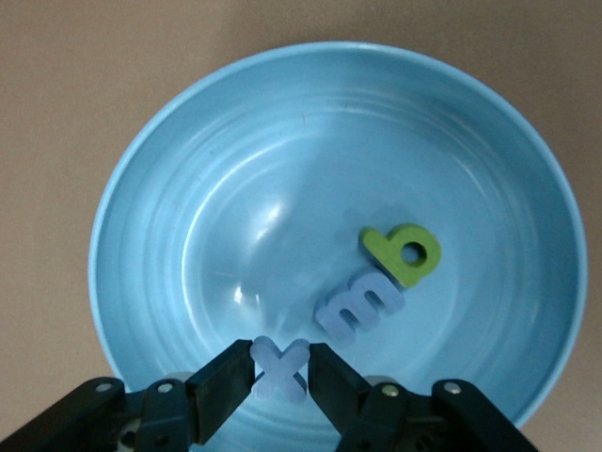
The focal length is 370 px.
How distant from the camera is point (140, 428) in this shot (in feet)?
0.285

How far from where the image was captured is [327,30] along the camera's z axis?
14.6 centimetres

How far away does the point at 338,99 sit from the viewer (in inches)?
5.58

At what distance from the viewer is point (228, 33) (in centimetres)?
14.8

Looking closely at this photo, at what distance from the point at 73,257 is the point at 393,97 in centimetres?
16.5

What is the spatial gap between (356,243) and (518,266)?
0.228 ft

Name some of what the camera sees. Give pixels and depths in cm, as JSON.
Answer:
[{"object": "blue plate", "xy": [187, 187], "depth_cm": 15.7}, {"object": "round bowl", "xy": [402, 253], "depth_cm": 16.2}]

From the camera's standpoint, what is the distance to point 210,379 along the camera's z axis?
0.116 metres

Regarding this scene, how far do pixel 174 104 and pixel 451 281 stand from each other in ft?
0.449

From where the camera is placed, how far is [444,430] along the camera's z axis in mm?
94

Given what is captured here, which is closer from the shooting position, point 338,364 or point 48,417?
point 48,417

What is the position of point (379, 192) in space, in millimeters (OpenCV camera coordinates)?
(33, -16, 158)

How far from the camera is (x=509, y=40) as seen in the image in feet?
0.472

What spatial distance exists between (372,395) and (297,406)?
0.310ft

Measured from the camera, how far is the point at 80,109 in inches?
6.23

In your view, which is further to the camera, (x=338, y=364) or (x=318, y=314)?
(x=318, y=314)

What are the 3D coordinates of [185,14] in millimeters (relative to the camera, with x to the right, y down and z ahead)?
(-48, -87, 147)

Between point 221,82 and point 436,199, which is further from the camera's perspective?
point 436,199
